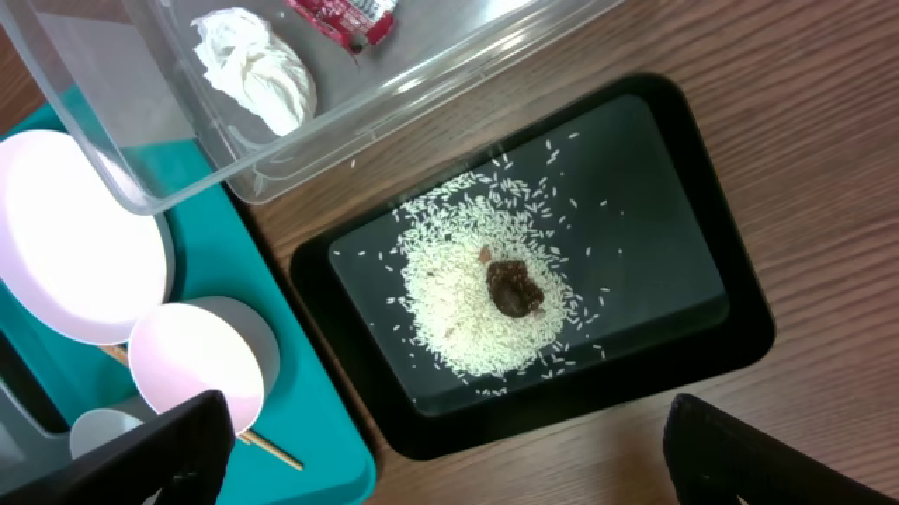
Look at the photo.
The side offset from the fingertips to the black tray near column 681, row 330 works out to 16 centimetres right.
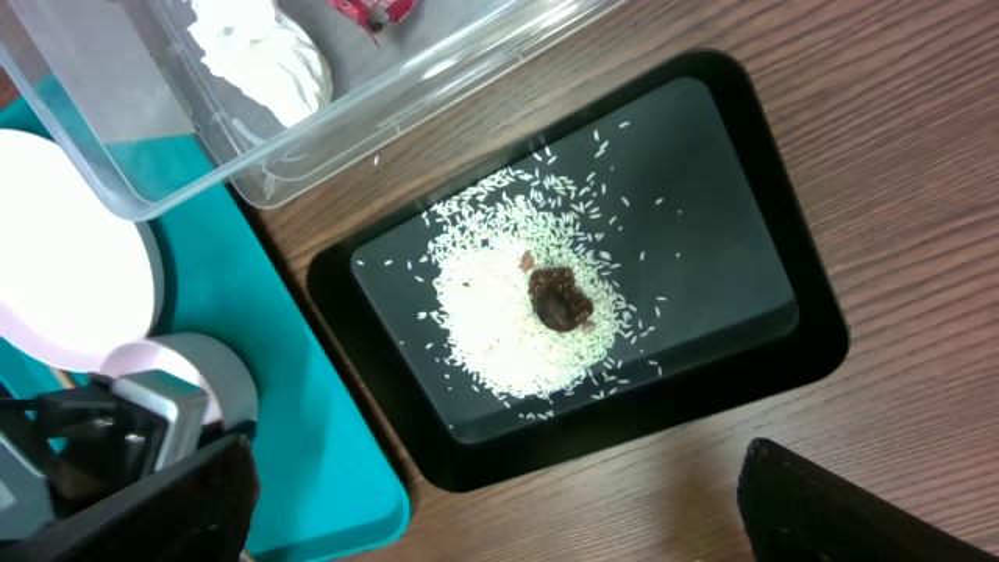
The side offset from the fingertips to the black tray near column 746, row 341 works out to 15 centimetres right.
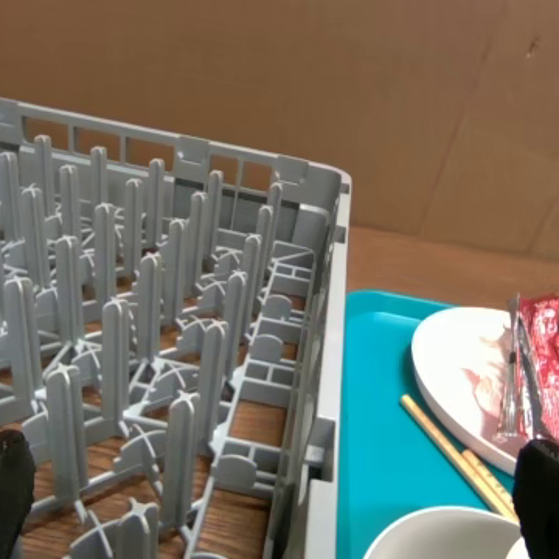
The side offset from the fingertips to the chopstick near column 483, row 488 works out to 12 centimetres right.
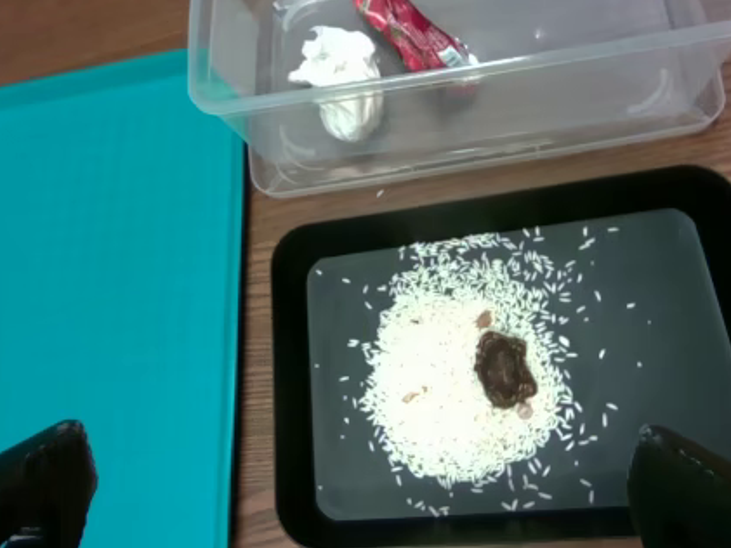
The side offset from the fingertips to the black tray near column 672, row 321 works out to 18 centimetres right.
